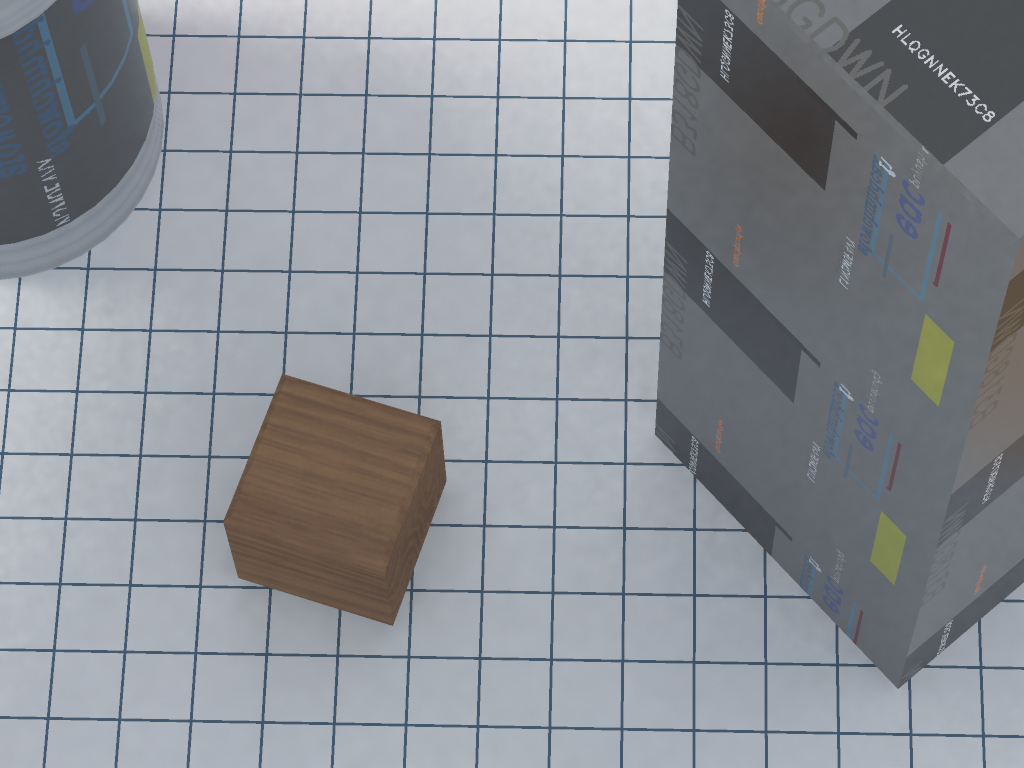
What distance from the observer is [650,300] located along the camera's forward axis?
0.65m

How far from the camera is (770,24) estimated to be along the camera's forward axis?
46.4cm

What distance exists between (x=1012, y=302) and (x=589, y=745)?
0.18m

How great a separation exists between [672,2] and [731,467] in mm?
117

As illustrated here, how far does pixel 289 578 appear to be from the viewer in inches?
24.18

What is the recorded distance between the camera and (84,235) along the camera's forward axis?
0.65m

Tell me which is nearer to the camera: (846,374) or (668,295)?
(846,374)

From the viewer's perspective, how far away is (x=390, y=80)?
670 millimetres

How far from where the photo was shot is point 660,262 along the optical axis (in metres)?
0.65

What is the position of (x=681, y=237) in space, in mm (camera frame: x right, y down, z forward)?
(29, -25, 551)

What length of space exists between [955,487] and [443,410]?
0.14 metres

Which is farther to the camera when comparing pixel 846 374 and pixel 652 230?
pixel 652 230

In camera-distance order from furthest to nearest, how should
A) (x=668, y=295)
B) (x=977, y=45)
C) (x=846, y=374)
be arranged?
1. (x=668, y=295)
2. (x=846, y=374)
3. (x=977, y=45)

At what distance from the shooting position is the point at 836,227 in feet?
1.62

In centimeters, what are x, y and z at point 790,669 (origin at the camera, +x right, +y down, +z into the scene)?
(5.3, 5.4, 61.6)

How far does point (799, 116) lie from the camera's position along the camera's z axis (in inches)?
18.78

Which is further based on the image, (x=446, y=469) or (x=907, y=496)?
(x=446, y=469)

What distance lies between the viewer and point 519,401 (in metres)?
0.64

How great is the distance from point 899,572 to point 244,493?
0.398 ft

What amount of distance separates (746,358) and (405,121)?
0.13 meters

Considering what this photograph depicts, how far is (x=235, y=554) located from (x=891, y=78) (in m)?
0.20

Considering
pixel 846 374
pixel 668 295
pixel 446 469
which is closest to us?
pixel 846 374

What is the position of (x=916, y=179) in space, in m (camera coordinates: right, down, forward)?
(0.057, -0.029, 0.458)
